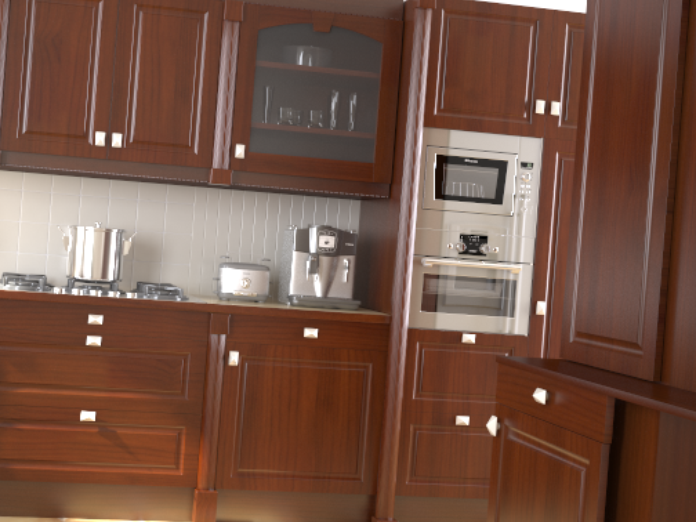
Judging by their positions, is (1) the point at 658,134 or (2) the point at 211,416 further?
(2) the point at 211,416

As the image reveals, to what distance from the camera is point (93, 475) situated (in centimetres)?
435

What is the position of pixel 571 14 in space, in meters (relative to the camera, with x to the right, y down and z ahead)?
(0.86, -0.95, 4.77)

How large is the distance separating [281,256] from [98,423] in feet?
3.73

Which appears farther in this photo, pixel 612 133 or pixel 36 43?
pixel 36 43

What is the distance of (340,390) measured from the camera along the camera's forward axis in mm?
4577

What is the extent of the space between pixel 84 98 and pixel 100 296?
74 cm

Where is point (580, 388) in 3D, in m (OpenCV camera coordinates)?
(0.52, 0.29, 2.79)

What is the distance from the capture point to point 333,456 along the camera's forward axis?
458 cm

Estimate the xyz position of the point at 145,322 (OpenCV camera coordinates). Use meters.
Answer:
(-0.73, 0.22, 4.39)

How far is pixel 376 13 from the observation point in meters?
4.71

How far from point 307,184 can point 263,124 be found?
0.28 m

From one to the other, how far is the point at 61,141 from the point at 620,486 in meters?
2.54

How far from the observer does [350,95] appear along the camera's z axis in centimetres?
468

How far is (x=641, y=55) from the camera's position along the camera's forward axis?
2.98 meters

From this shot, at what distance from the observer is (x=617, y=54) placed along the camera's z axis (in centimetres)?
309

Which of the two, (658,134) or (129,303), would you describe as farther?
(129,303)

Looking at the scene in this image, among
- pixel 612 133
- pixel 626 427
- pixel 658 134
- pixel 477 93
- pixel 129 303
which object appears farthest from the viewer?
pixel 477 93

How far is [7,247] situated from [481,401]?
6.44 ft

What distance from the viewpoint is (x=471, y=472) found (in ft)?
15.5

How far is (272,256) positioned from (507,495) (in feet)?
7.08

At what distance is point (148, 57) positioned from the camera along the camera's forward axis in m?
4.48

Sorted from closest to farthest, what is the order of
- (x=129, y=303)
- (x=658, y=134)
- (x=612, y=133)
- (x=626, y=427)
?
1. (x=626, y=427)
2. (x=658, y=134)
3. (x=612, y=133)
4. (x=129, y=303)
